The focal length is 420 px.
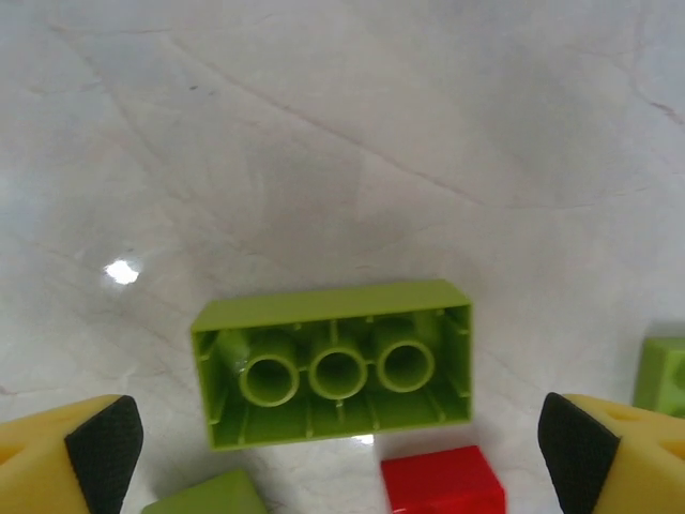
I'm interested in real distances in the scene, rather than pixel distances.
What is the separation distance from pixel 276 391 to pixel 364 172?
0.194 ft

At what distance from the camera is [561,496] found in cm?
8.5

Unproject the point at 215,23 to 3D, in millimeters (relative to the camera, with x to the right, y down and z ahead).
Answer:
(-29, -56, 99)

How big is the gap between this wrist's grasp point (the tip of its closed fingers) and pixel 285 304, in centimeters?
3.1

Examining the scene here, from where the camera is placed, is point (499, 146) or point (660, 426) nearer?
point (660, 426)

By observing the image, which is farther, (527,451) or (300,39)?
(527,451)

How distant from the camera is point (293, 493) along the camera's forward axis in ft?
0.421

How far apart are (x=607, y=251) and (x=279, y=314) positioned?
0.310 feet

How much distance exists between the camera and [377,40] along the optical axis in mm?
103

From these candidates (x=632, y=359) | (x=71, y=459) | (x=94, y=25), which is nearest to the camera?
(x=71, y=459)

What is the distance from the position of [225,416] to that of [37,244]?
0.214ft

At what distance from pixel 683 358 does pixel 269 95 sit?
134mm

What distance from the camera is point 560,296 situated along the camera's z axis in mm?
121

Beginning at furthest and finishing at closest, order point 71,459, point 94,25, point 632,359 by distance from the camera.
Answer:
point 632,359
point 94,25
point 71,459

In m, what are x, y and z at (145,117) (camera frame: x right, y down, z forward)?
(-0.047, -0.035, 0.103)

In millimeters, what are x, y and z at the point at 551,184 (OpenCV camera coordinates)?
(59, -20, 114)

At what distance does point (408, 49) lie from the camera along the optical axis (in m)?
0.104

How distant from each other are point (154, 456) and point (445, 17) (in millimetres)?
144

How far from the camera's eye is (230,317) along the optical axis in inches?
3.93

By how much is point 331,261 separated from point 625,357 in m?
0.095

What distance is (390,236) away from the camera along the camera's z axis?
0.373 feet

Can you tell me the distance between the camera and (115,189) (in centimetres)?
10.6

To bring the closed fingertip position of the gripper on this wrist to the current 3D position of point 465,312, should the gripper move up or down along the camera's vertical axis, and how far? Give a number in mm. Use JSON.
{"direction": "up", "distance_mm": 23}

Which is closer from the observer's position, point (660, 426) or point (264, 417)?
point (660, 426)

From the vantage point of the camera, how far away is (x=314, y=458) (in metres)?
0.126

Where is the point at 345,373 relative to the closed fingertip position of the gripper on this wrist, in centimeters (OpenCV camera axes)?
(0.1, -0.7, 1.2)

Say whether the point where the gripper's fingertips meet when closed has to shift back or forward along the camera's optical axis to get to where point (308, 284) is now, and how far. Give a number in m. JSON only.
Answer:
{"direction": "forward", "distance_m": 0.022}
